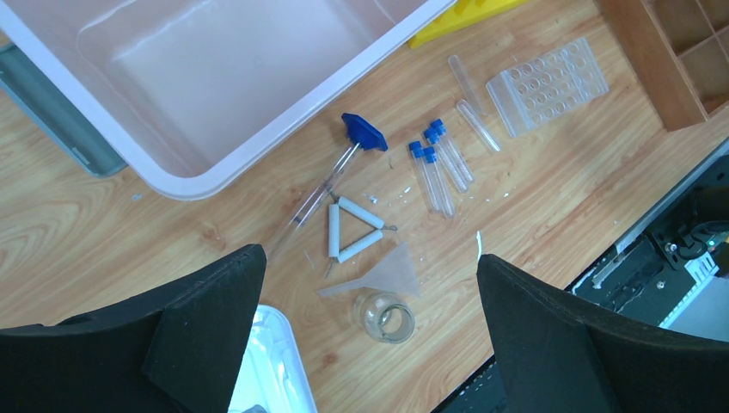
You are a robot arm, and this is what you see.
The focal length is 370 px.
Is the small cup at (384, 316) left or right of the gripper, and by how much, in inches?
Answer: 0.4 in to the right
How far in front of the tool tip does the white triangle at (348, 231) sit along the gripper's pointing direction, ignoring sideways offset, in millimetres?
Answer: 155 mm
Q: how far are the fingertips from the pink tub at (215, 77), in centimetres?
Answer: 31.6 cm
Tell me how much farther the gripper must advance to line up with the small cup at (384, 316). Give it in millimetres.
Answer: 53 mm
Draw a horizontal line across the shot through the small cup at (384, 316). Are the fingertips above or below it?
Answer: above
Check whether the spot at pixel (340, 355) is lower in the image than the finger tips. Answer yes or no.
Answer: yes
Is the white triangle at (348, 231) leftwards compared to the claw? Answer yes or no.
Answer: yes
